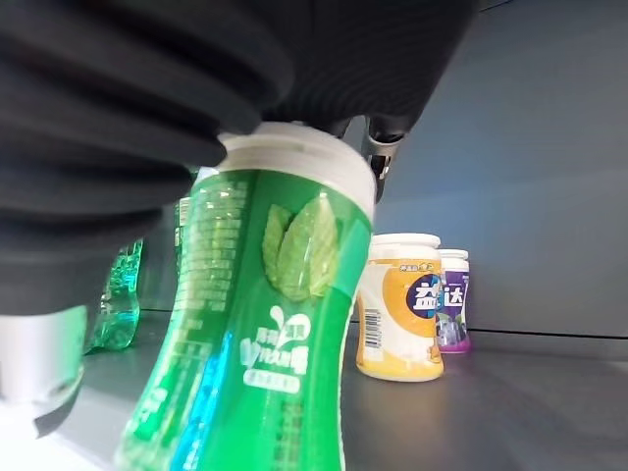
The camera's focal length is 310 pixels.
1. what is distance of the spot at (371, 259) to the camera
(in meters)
About 0.211 meters.
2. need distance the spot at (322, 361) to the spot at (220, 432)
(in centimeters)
Somewhere around 2.6 centimeters.
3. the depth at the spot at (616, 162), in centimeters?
That's 25.5 centimeters.
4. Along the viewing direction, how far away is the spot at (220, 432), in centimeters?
Estimated at 6.4 centimeters.
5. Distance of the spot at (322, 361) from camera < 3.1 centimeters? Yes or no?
no
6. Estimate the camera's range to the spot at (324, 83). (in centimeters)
6.5 centimeters from the camera.
